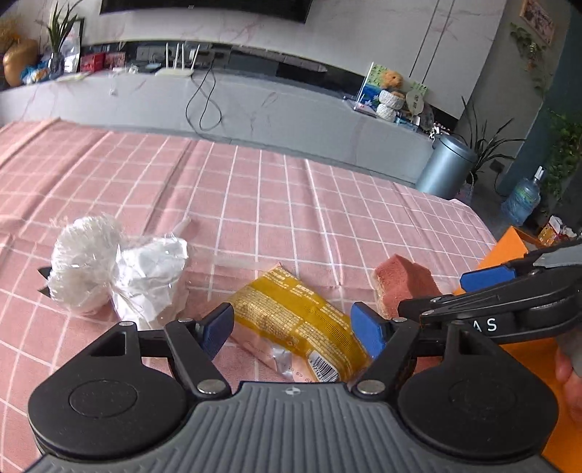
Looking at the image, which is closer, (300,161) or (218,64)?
(300,161)

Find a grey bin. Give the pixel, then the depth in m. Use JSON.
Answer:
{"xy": [447, 167], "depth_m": 1.276}

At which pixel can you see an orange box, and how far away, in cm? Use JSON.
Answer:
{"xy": [509, 251], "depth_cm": 20.4}

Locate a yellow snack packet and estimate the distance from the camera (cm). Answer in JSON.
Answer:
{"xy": [291, 317], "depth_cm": 17.2}

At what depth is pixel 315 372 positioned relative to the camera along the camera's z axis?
0.155 m

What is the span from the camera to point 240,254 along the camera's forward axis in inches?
10.00

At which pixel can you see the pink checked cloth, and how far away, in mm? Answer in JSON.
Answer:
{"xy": [291, 200], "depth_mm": 339}

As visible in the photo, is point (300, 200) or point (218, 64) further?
point (218, 64)

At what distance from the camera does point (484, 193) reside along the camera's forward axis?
6.288ft

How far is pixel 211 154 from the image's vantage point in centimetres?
37.6

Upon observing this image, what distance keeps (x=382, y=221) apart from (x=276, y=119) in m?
1.129

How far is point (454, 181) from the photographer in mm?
1304

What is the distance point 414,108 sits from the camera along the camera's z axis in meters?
1.385

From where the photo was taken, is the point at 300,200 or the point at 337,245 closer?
the point at 337,245

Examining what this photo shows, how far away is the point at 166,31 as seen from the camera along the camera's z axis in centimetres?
107.0

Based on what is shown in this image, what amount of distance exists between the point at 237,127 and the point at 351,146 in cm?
62.2

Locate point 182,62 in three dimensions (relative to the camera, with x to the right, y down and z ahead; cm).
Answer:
(-61.2, -99.8, 116.7)

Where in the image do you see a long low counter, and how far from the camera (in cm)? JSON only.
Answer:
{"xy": [255, 106], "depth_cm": 123.7}

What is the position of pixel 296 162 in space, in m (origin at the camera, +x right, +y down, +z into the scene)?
(0.005, -0.128, 0.420)

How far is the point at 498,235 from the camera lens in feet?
4.910

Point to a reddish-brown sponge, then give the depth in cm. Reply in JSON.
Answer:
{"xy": [404, 287], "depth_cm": 20.1}

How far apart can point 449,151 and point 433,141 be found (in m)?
0.202

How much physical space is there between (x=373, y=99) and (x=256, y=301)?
5.281 feet
